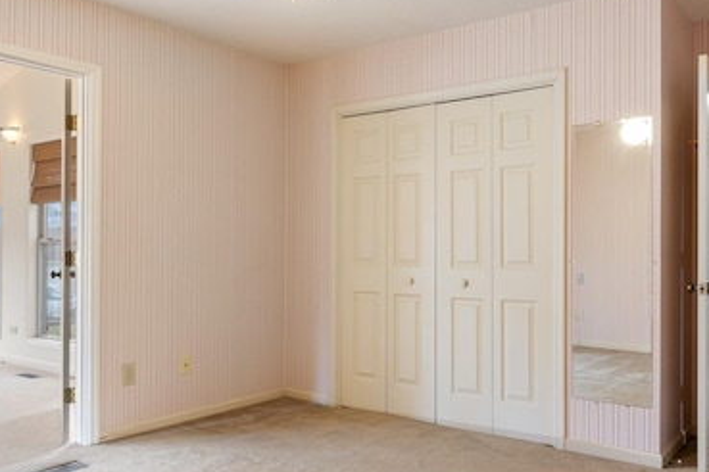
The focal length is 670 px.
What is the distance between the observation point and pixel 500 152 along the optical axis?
4007 mm

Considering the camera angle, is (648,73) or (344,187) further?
(344,187)

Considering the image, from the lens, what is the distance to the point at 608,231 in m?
3.59

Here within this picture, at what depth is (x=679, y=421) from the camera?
3688 millimetres

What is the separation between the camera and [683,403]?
377 cm

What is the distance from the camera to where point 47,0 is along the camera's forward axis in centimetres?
355

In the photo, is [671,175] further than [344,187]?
No

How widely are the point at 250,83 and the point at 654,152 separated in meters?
2.69

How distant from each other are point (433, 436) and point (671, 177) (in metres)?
1.96

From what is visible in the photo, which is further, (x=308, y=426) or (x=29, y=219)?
(x=29, y=219)

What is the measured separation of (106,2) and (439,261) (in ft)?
8.12

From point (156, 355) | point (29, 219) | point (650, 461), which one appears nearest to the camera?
point (650, 461)

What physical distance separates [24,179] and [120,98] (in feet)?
9.44

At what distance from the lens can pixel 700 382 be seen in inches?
124

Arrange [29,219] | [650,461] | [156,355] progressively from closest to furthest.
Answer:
[650,461] < [156,355] < [29,219]

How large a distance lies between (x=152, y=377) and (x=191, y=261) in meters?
0.75

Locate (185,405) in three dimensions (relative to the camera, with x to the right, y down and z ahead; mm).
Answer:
(-1071, 1076, 4214)

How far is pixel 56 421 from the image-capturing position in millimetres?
4219

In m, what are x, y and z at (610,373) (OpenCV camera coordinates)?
(1.36, 0.73, 3.55)

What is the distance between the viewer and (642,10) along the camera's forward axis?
3.48 m

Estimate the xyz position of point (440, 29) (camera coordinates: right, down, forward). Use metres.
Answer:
(0.54, -1.29, 4.19)

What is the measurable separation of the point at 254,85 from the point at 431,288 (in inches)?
75.4

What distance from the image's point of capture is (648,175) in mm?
3491
